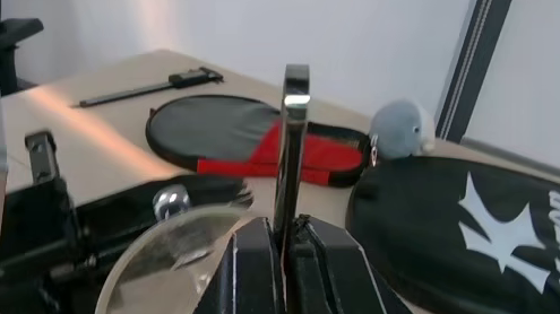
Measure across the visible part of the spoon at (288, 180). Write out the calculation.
Physical size ~ 3.3 cm
Opposite edges: (283, 249), (298, 64)
Size in pixels = sqrt((298 - 283)**2 + (249 - 64)**2) = 186 px
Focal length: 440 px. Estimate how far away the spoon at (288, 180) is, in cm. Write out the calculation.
Distance = focal length * physical size / size in pixels = 440 * 3.3 / 186 = 7.8 cm
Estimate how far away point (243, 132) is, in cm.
55.0
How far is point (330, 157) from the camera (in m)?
0.493
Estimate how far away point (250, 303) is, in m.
0.063
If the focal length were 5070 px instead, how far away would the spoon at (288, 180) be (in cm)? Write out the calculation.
Distance = focal length * physical size / size in pixels = 5070 * 3.3 / 186 = 90.0 cm
